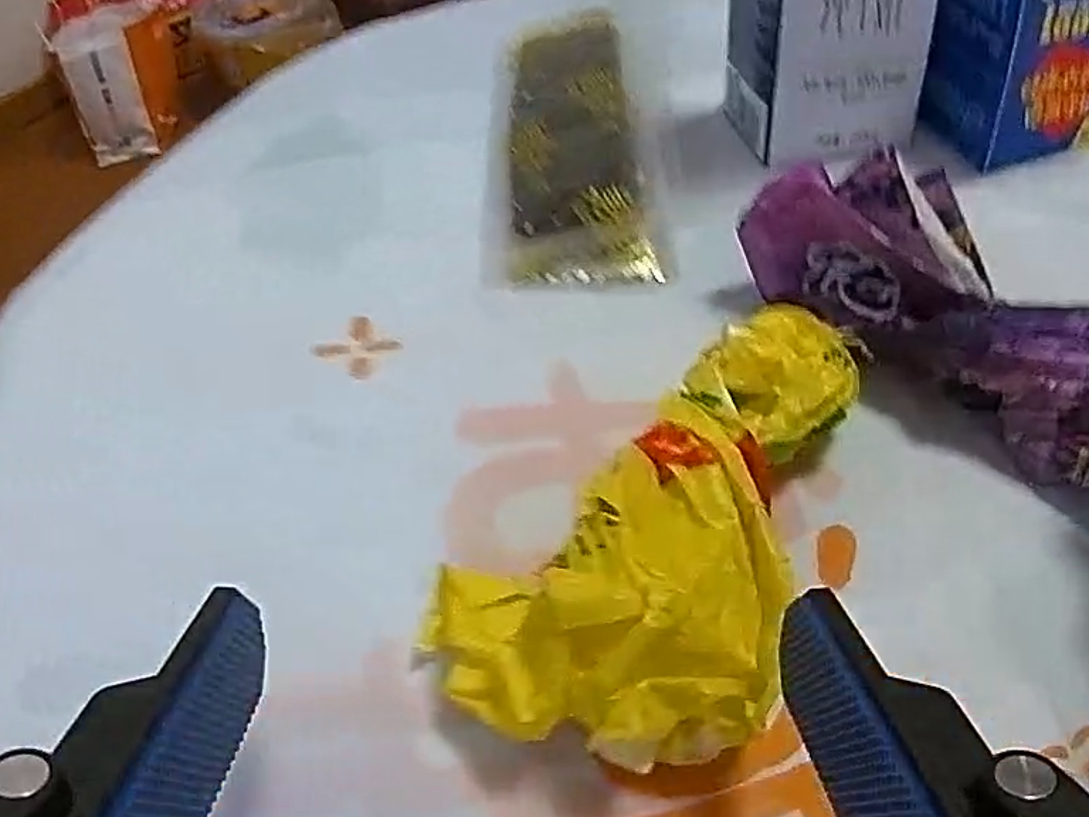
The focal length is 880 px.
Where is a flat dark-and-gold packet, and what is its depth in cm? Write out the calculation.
Position in the image: (577, 146)
Edges: (503, 172), (641, 144)
Size in pixels = sqrt((641 - 503)**2 + (172 - 144)**2) = 141 px
Actual size ~ 3.9 cm
Depth = focal length * actual size / size in pixels = 880 * 3.9 / 141 = 24.3 cm
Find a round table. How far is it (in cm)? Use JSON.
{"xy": [292, 526], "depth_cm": 17.0}
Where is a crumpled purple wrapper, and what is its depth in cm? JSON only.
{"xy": [1014, 345], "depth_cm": 15.6}
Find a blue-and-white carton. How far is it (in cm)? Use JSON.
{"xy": [1037, 16], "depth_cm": 19.9}
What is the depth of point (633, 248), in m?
0.220
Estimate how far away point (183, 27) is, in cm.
142.1
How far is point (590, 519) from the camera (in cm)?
13.7
